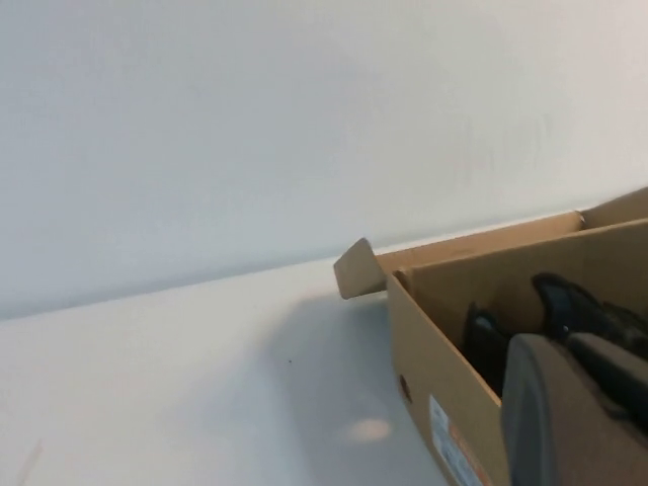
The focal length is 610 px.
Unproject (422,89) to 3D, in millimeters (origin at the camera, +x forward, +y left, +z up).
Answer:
(783, -130, 213)

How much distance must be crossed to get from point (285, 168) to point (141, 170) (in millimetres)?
176

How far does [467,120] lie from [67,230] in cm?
52.8

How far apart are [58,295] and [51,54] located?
0.298 meters

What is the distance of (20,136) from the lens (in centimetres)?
68.1

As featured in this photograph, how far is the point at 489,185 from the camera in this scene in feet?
2.885

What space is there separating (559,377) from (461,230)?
82.9 centimetres

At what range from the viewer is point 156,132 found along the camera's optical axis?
28.33 inches

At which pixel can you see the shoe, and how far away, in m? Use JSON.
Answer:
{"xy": [582, 304], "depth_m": 0.476}

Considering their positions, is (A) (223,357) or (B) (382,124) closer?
(A) (223,357)

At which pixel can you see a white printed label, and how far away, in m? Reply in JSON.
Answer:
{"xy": [447, 446], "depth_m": 0.449}

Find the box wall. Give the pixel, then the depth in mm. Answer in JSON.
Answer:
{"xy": [435, 375], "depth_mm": 443}

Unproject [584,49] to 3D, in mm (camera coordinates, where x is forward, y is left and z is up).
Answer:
(815, -347, 273)

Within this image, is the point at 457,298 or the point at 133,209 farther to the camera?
the point at 133,209

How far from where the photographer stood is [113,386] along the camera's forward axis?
24.53 inches

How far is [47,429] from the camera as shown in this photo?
571 mm

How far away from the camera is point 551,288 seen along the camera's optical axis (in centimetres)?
48.7

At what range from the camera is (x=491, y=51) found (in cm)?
78.2

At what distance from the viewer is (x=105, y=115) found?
69.5 cm

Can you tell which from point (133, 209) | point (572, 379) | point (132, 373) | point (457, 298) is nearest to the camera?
point (572, 379)
